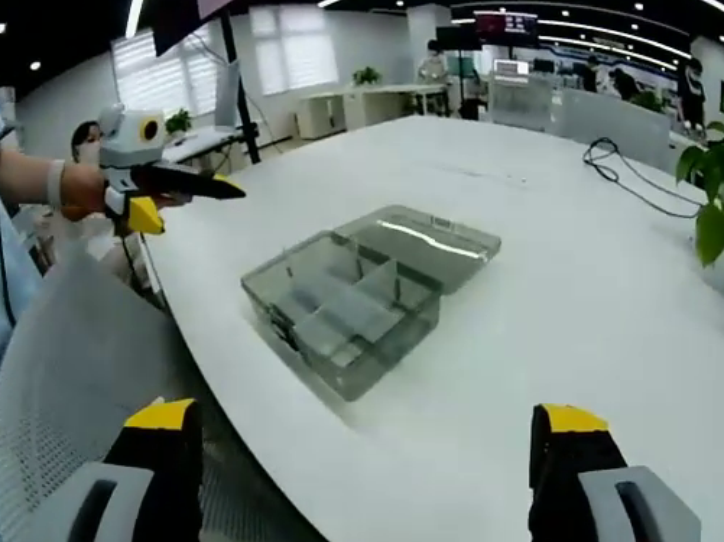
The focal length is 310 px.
> Find the real distance, not the image one, between point (327,32) and point (414,216). Give it in cm.
588
> In this picture, how far from the camera is point (509,392) (cm)?
21
> What's the camera's distance to point (239,195) (cm)?
35
> Please report the distance between the lens and point (414,216). Give it in cm.
40
> How far is point (278,217) from me, looking through this camera (cm)?
52
> depth check: point (188,205) vs point (327,32), which is farther
point (327,32)
